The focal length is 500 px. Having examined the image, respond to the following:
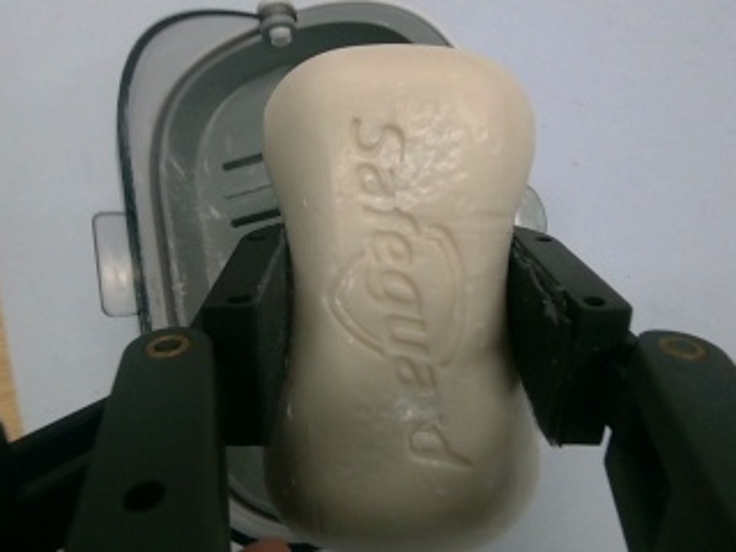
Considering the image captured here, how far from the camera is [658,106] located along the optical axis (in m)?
0.171

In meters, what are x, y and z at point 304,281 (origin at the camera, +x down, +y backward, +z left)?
(0.001, -0.079, 0.010)

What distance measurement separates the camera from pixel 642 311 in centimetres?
15.9

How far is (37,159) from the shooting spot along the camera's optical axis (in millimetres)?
165

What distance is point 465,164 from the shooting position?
0.242ft

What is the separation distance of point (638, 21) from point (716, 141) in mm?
50

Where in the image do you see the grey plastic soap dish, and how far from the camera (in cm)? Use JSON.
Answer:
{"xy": [178, 173], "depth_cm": 12.1}

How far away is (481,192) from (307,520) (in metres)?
0.059

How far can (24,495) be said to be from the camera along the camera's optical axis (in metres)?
0.060

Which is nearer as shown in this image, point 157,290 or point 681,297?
point 157,290

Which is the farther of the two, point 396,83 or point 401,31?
point 401,31

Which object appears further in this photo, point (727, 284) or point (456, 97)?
point (727, 284)

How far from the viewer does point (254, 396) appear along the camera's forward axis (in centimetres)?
7.5

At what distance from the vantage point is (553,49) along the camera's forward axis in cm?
17.3

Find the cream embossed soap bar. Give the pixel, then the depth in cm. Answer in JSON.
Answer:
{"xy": [403, 300], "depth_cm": 7.4}

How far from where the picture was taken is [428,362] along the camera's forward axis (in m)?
0.075

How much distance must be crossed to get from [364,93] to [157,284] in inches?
2.58

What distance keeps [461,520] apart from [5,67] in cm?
19.9

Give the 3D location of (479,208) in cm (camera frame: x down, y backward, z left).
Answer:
(-1.0, -7.5, -1.7)
